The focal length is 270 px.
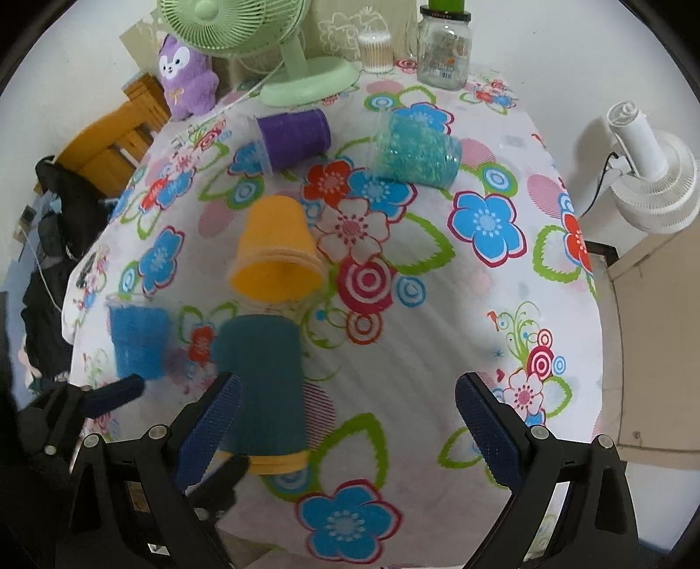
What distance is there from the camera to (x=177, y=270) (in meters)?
0.27

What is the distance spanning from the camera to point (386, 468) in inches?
7.02

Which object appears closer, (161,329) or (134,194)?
(161,329)

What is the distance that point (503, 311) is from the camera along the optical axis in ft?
0.66

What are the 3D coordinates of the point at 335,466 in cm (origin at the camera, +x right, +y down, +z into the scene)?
(-1.0, 13.2, 18.4)

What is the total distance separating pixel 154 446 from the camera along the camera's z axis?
0.184ft

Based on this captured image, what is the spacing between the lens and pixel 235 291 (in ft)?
0.80

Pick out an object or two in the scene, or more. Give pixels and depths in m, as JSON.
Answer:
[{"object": "dark teal cup", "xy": [260, 381], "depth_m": 0.167}, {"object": "translucent turquoise cup", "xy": [416, 148], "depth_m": 0.200}, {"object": "purple cup", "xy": [293, 133], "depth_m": 0.236}, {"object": "blue cup", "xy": [138, 341], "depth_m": 0.193}, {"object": "white floral tablecloth", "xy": [437, 350], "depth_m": 0.201}, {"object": "orange cup", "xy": [276, 253], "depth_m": 0.168}]

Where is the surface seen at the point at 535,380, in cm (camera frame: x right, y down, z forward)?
(15.7, 6.7, 17.8)

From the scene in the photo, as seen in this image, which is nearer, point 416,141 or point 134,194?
point 416,141

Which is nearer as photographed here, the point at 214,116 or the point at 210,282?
the point at 210,282

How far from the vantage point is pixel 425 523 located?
0.513ft

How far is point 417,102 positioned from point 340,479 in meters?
0.45

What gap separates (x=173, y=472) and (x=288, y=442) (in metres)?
0.11

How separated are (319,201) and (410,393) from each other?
0.656 ft

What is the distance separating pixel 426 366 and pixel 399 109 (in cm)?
32.6

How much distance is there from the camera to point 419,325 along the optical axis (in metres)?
0.21

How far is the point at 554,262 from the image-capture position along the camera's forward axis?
0.20m
